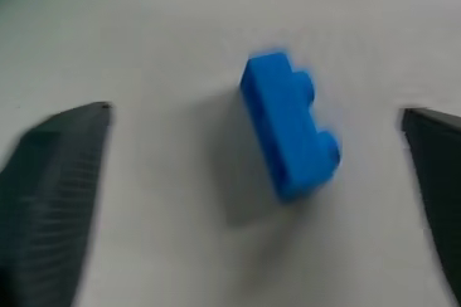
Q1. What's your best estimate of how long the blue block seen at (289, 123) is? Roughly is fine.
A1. 3 centimeters.

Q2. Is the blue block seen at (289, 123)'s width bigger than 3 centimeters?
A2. No.

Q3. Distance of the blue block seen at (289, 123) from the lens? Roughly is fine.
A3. 11 centimeters.

